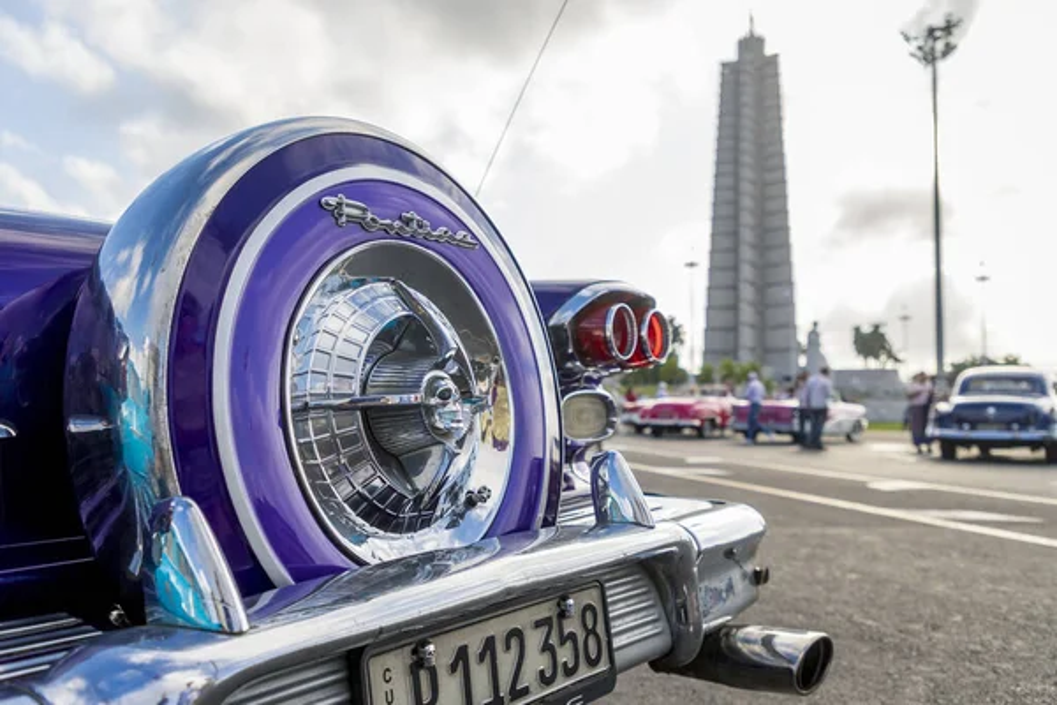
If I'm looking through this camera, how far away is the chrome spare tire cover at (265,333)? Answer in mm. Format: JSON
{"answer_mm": 1848}

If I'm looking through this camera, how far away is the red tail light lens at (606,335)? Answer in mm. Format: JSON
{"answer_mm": 2538}

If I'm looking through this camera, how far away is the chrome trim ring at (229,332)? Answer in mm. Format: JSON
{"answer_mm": 1804}

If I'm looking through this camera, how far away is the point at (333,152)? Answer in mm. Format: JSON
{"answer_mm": 1997}

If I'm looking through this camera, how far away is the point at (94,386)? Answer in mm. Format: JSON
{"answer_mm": 1768}

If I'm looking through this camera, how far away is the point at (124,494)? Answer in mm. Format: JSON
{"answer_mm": 1741}

